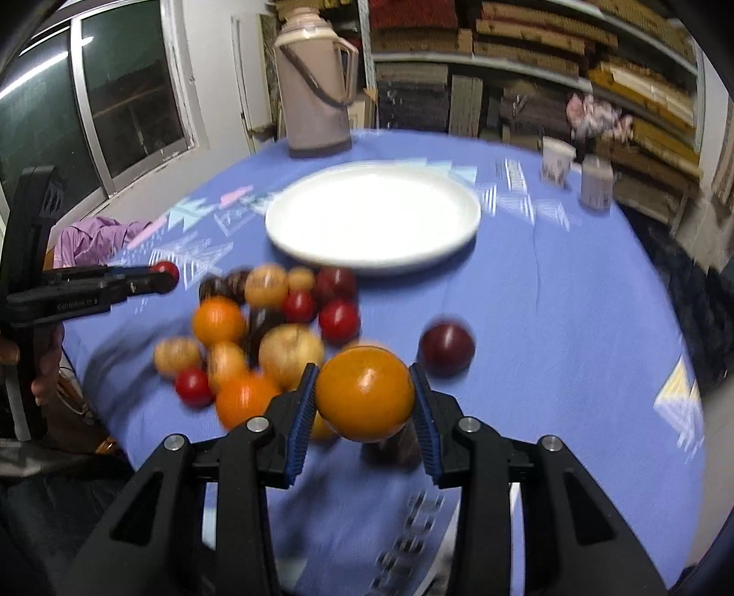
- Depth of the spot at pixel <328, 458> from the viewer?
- 15.7 cm
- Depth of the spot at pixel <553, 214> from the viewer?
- 36.0 cm
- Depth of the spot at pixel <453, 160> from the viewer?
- 53.0 cm
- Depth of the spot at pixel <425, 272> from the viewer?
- 27.8 cm
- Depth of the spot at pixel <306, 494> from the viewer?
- 13.8 cm
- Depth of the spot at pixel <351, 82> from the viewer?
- 50.1 cm
